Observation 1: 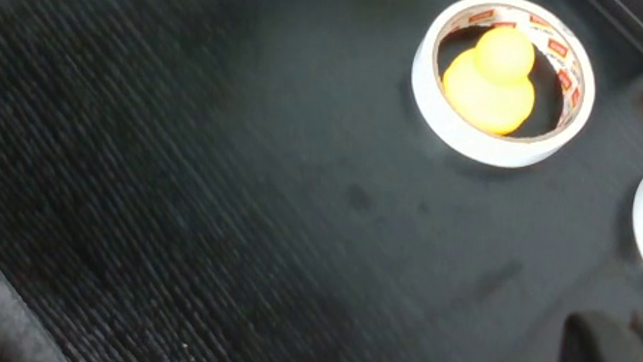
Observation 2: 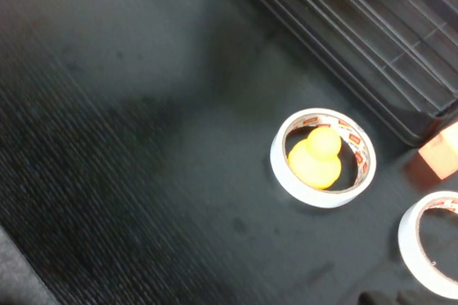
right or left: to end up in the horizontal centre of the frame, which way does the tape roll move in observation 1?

left

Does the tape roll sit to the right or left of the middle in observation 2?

right

